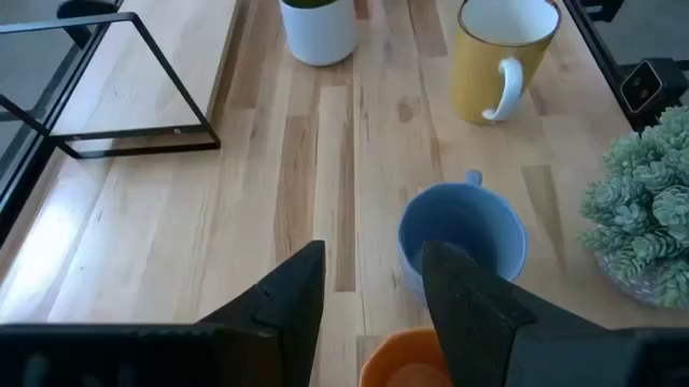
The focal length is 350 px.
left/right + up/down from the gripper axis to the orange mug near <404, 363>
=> right by 0.036 m, then down by 0.169 m
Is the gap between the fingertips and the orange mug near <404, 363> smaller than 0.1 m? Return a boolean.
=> false
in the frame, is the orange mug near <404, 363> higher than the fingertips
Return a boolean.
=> false
